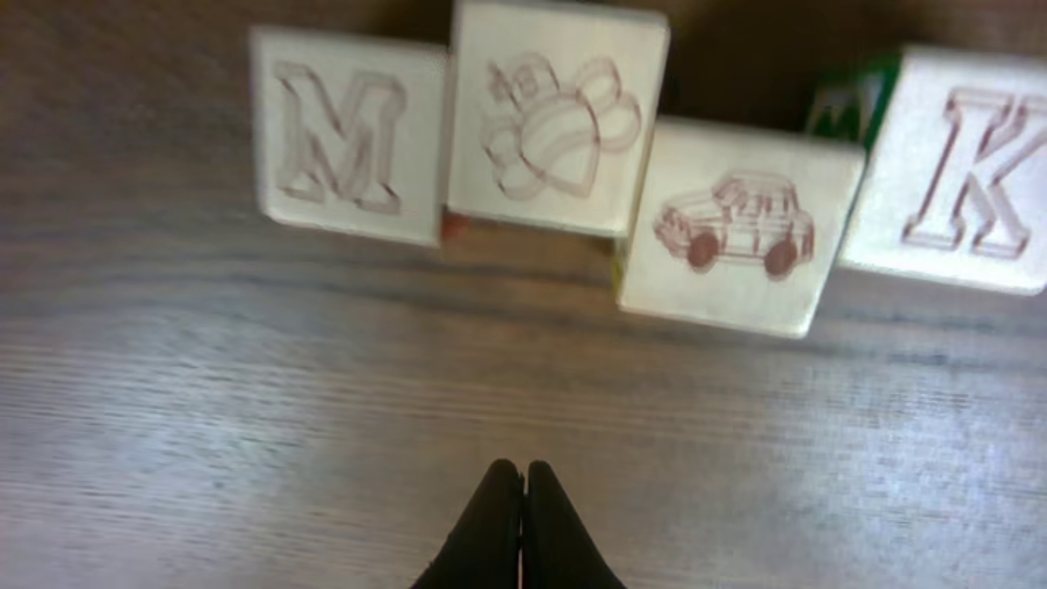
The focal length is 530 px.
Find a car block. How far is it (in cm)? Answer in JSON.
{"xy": [740, 229], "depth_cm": 8.1}
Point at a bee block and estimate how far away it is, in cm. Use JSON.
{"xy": [558, 112], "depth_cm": 7.8}
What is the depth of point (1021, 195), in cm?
7.4
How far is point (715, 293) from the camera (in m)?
0.085
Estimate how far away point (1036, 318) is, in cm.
10.8
